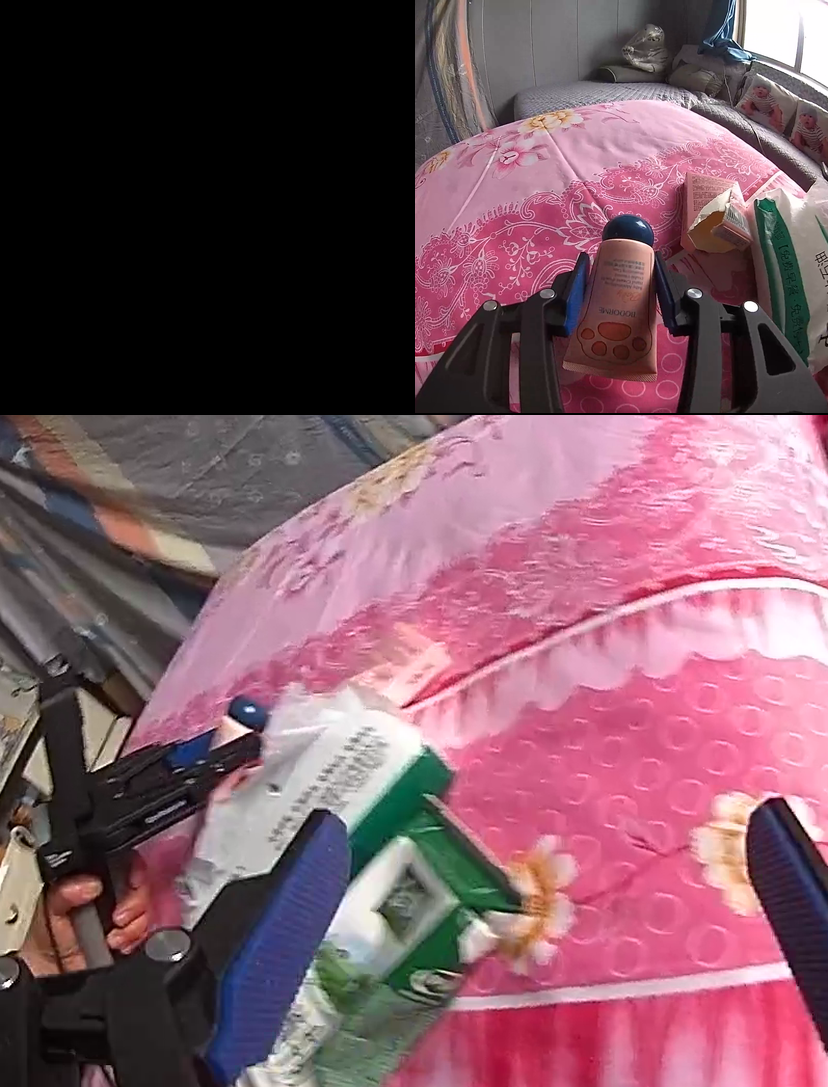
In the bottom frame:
- depth diff the point at (303, 430) - the packet near (389, 856) (millimeters): 1215
- the point at (759, 561) depth estimate (millimeters): 269
- the point at (335, 507) depth (millimeters): 701
